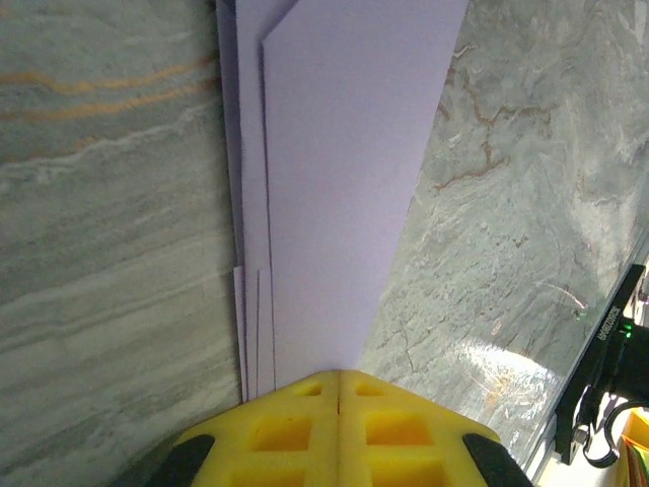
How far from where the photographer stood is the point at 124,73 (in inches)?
2.03

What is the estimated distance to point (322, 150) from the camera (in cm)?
7.9

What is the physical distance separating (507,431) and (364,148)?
185 mm

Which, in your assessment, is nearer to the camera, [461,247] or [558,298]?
[461,247]

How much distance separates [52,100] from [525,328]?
0.200 m

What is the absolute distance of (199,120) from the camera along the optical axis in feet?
0.197

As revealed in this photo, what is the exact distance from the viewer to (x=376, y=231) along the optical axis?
95mm

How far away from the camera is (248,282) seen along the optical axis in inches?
2.83

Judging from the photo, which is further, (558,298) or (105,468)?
(558,298)

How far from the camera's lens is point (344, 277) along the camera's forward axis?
0.296 feet

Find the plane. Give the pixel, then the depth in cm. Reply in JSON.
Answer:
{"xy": [335, 183], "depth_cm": 8.3}

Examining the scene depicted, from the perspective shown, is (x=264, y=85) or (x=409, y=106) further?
(x=409, y=106)

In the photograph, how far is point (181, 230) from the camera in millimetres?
61

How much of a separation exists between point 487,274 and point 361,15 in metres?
0.101

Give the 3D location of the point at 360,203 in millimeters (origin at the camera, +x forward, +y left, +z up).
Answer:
(90, -7, 9)

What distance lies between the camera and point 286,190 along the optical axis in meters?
0.074

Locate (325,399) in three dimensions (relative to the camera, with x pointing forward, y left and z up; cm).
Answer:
(7.6, 0.1, -2.9)
